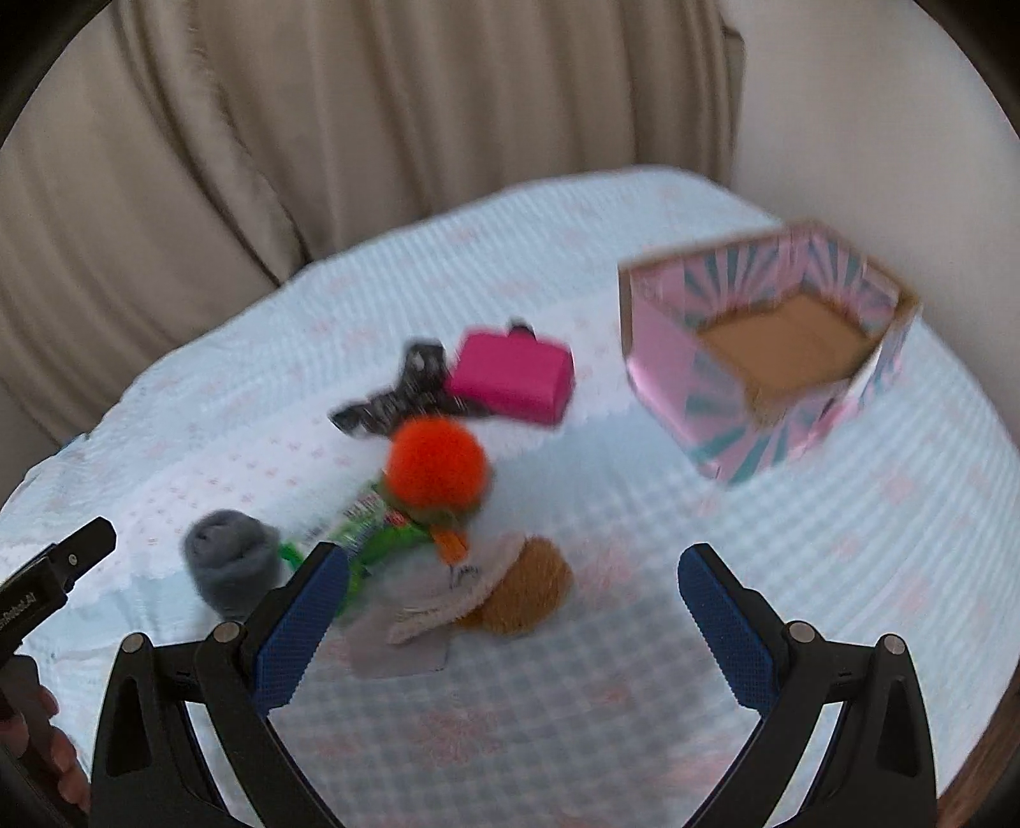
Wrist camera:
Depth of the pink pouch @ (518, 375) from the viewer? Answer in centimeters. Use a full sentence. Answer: The depth of the pink pouch @ (518, 375) is 30.0 cm.
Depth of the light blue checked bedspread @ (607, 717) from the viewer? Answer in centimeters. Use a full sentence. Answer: The depth of the light blue checked bedspread @ (607, 717) is 17.9 cm.
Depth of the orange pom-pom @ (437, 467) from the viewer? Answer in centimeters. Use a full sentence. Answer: The depth of the orange pom-pom @ (437, 467) is 24.6 cm.
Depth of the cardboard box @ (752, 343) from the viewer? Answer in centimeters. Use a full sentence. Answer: The depth of the cardboard box @ (752, 343) is 31.8 cm.
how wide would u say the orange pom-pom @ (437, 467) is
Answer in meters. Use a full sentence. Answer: The true width of the orange pom-pom @ (437, 467) is 0.067 m.
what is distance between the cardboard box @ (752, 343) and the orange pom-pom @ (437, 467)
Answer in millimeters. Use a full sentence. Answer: Taking depth into account, the cardboard box @ (752, 343) and the orange pom-pom @ (437, 467) are 309 mm apart.
